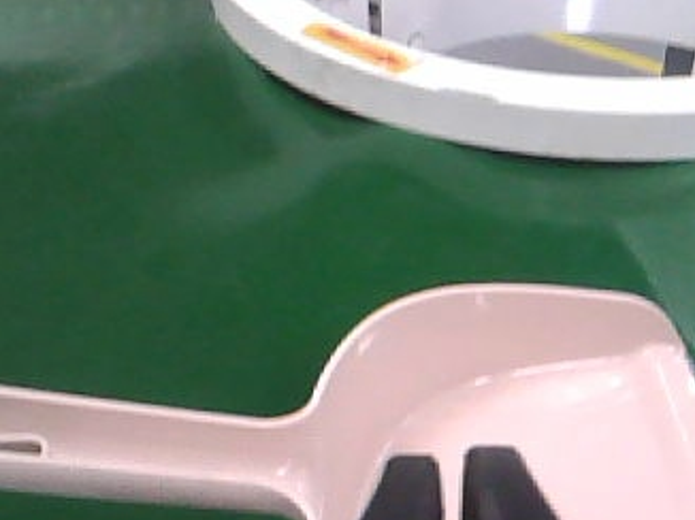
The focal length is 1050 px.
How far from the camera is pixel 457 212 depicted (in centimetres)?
55.9

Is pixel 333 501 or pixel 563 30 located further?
pixel 563 30

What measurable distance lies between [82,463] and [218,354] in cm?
16.2

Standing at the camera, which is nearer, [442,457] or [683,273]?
[442,457]

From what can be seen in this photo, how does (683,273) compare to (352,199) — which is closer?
(683,273)

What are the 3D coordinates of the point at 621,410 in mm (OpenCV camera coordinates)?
(114, 63, 432)

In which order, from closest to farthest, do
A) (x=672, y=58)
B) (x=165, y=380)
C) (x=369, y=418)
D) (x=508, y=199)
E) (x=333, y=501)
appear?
(x=333, y=501) → (x=369, y=418) → (x=165, y=380) → (x=508, y=199) → (x=672, y=58)

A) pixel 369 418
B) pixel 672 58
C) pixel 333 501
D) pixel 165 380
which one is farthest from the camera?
pixel 672 58

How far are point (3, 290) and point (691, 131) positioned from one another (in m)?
0.368

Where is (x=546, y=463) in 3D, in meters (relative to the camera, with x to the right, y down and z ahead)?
(0.079, 0.081, 0.412)

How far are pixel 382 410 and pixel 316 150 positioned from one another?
0.243m

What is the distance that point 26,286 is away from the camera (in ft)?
1.714

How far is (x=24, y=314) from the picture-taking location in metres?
0.506

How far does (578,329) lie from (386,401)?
0.303 ft

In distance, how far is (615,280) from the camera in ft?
1.664

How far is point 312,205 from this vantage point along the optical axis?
0.568 meters

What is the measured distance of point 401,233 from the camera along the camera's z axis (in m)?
0.545

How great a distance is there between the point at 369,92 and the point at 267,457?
0.326 meters

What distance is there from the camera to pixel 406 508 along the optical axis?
101 mm

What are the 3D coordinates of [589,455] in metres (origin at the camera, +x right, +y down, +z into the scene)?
(0.097, 0.078, 0.415)

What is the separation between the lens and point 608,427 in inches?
16.78

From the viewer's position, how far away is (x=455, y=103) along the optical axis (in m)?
0.593

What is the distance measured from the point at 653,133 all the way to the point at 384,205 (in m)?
0.156
